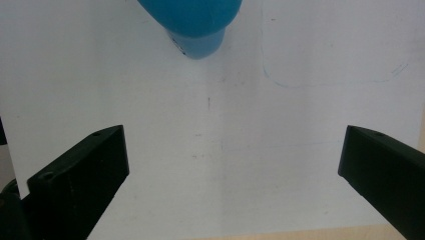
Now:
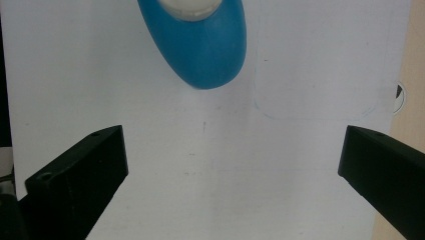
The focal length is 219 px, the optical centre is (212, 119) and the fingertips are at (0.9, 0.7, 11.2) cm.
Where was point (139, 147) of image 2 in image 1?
[141, 132]
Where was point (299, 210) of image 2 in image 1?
[321, 188]
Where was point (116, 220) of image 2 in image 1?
[125, 211]
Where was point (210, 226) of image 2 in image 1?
[225, 211]
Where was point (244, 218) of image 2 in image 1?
[260, 200]
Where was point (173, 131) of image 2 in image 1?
[176, 111]
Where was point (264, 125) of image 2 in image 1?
[275, 95]
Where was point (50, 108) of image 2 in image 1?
[40, 97]
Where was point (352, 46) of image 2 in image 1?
out of view
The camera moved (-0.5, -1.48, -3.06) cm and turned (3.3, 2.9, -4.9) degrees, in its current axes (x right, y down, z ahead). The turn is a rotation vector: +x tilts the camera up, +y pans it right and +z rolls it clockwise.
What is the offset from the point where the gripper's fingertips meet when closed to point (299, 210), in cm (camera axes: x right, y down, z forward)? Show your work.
Match in image 1: (321, 188)
Lens distortion: small
Without the rotation = (321, 188) rotated by (-3.3, -2.9, 4.9) degrees = (303, 209)
Disparity in x = 303 - 299 = 4 px, too small to triangulate
Depth by eye ≈ 31.5 cm
Right of the camera ≈ 12.7 cm
Down from the camera ≈ 13.2 cm
Offset = (right, down, depth) - fingertips = (12.7, 13.2, 31.5) - (0.9, 0.7, 11.2) = (11.8, 12.5, 20.3) cm
Between the fingers? no
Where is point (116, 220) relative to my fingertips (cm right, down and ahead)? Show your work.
Match in image 1: (125, 211)
Lens distortion: small
Without the rotation = (125, 211) rotated by (-3.3, -2.9, 4.9) degrees = (101, 220)
Disparity in x = 101 - 116 = -15 px
Pixels from centre = 101 - 212 = -111 px
Depth = (focal length × move right - pixels from centre × move ahead) / disparity = (219 × (-0.5) - (-111) × (-3.06)) / (-15) = (-109.5 - 339.66) / (-15) = -449.16 / (-15) = 29.9 cm
Right of the camera ≈ -13.2 cm
Down from the camera ≈ 14.0 cm
Offset = (right, down, depth) - fingertips = (-13.2, 14.0, 29.9) - (0.9, 0.7, 11.2) = (-14.1, 13.3, 18.7) cm
Between the fingers? no
